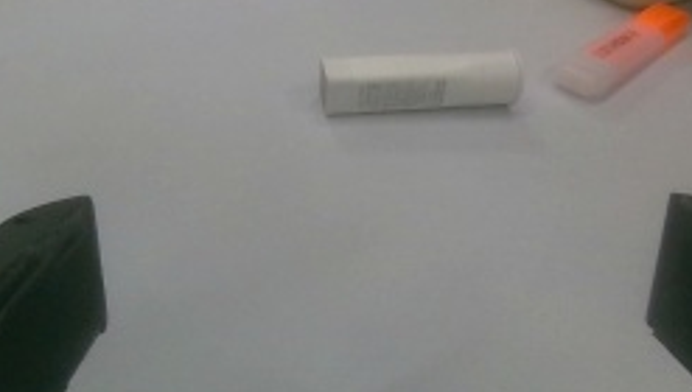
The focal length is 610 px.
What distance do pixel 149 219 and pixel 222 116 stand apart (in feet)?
0.223

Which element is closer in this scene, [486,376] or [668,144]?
[486,376]

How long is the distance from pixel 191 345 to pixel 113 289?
0.110 feet

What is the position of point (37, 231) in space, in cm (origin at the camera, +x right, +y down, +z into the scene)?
(-4.1, 0.5, 7.9)

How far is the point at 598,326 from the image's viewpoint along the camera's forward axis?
0.643 feet

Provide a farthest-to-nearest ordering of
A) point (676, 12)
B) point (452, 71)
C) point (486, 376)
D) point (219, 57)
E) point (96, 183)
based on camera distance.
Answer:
point (676, 12)
point (219, 57)
point (452, 71)
point (96, 183)
point (486, 376)

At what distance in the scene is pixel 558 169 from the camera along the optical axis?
0.834ft

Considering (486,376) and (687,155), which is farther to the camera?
(687,155)

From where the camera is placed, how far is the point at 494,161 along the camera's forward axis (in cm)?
25.5

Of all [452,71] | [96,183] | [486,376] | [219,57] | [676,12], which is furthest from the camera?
[676,12]

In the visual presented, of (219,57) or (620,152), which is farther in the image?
(219,57)

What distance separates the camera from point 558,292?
20.5 centimetres

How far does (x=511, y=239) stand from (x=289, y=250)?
7.9 cm

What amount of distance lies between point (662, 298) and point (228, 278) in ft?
0.445

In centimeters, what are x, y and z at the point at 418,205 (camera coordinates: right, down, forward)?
(2.7, 0.4, 23.0)

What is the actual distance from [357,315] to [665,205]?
136 millimetres

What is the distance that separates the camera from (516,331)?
7.53 inches

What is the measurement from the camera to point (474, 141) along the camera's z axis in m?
0.264

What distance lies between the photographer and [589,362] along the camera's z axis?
0.186 m

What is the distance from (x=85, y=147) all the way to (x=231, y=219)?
73 millimetres

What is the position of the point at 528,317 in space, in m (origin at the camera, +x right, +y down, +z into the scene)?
(0.057, 0.038, 0.196)

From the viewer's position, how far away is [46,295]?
0.074m

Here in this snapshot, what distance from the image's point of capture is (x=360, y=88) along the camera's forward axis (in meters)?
0.261
